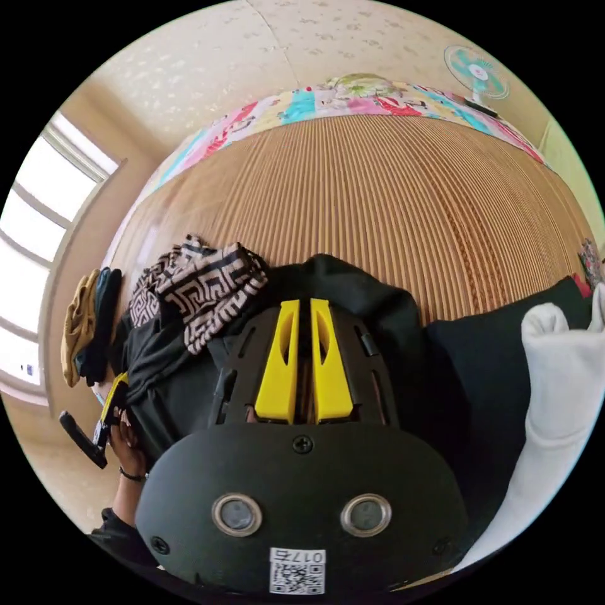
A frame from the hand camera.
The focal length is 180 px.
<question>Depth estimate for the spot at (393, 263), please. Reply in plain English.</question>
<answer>The z-distance from the camera to the spot at (393, 263) is 15.7 centimetres.</answer>
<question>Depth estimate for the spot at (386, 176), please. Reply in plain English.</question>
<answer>The z-distance from the camera to the spot at (386, 176) is 18.7 centimetres.</answer>
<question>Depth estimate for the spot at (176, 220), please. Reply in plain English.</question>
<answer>The z-distance from the camera to the spot at (176, 220) is 30.4 centimetres.</answer>
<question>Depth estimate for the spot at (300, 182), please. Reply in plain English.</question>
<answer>The z-distance from the camera to the spot at (300, 182) is 22.2 centimetres.</answer>
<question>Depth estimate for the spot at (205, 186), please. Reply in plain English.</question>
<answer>The z-distance from the camera to the spot at (205, 186) is 30.9 centimetres.</answer>
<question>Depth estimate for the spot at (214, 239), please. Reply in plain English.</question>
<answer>The z-distance from the camera to the spot at (214, 239) is 23.7 centimetres.</answer>
